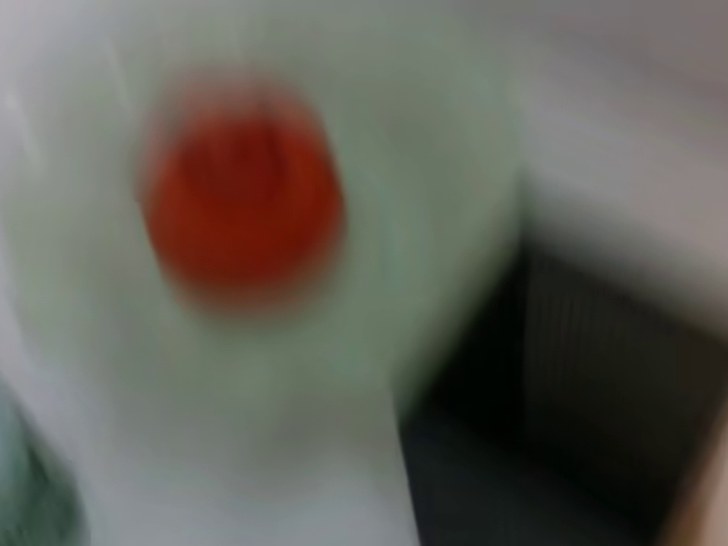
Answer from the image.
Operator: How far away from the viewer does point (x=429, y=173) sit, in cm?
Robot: 39.3 cm
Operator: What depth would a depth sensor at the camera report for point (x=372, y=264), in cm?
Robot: 37.4 cm
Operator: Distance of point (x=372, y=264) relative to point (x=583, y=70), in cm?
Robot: 14.0 cm
